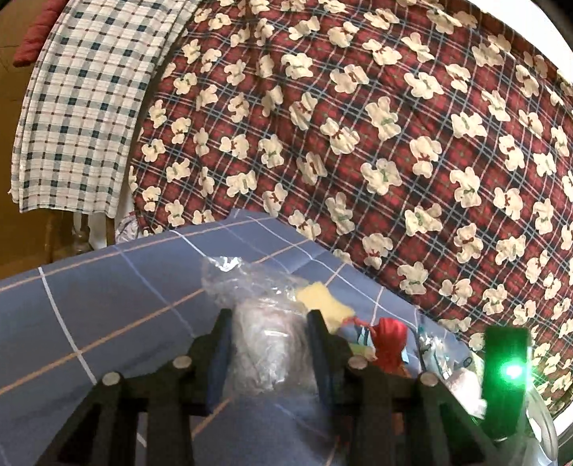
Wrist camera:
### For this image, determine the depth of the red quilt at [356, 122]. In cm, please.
40.7

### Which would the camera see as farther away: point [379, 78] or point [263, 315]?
point [379, 78]

